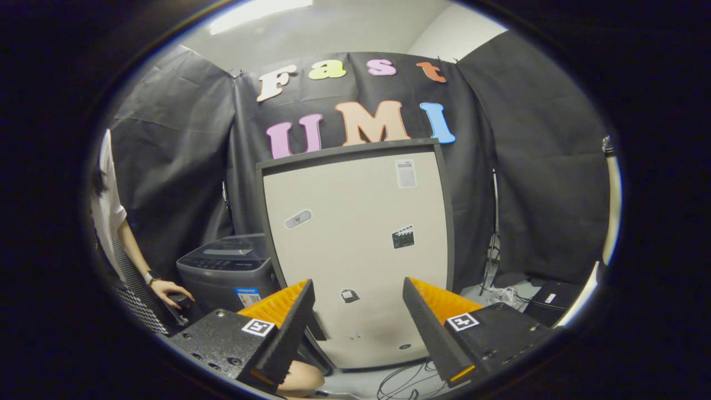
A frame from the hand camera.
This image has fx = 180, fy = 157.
Query: Range to the surface at (424, 309) in cm? Tell me briefly.
Result: The surface at (424, 309) sits about 9.0 cm away.
Query: Depth reading at the surface at (269, 103) in cm? Tell me briefly.
Result: I'd estimate 70.6 cm.
Query: How far does the surface at (224, 209) lie from the point of view of this shot in cm? Tell me briefly.
Result: It's 71.7 cm away.
Query: camera to the surface at (243, 179) distance pls
Measure in cm. Tell me briefly.
Result: 72.0 cm, roughly.
Query: From where this photo was taken, how far away is the surface at (293, 111) in cm? Tell me briefly.
Result: 71.5 cm or so.
Query: Find the depth of the surface at (297, 85). Measure in cm. Tell me briefly.
Result: It's roughly 70.1 cm from the lens.
Query: What's the z-distance of the surface at (319, 87) from the camera in cm? Tell me briefly.
Result: Estimated at 70.3 cm.
